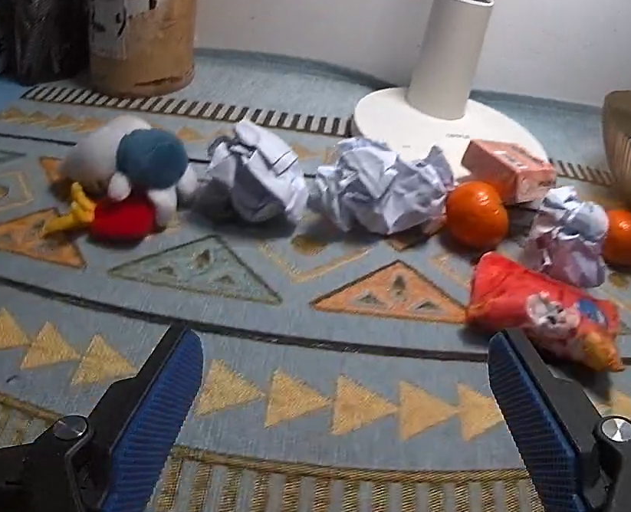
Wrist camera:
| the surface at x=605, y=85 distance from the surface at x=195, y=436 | 0.475 m |
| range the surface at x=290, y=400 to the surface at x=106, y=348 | 0.081 m |
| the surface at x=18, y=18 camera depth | 0.326 m |
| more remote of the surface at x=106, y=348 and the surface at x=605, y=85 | the surface at x=605, y=85 |
